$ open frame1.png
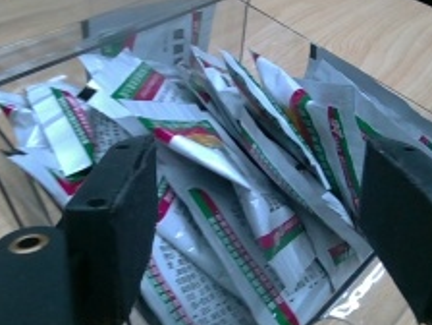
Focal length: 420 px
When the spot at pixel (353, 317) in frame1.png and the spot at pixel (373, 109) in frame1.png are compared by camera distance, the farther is the spot at pixel (353, 317) in frame1.png.
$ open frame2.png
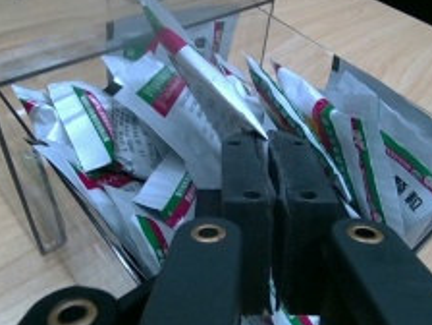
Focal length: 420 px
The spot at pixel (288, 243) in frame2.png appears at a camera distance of 8.1 centimeters.
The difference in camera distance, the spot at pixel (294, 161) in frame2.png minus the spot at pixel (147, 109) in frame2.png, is -5.6 centimeters.
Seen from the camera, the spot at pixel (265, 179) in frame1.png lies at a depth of 15.8 centimeters.
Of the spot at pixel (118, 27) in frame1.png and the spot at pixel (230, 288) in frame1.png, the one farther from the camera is the spot at pixel (118, 27) in frame1.png.
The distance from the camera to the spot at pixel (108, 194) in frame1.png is 7.4 centimeters.
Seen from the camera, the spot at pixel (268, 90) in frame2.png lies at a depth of 16.6 centimeters.
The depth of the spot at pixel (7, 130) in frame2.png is 16.0 centimeters.
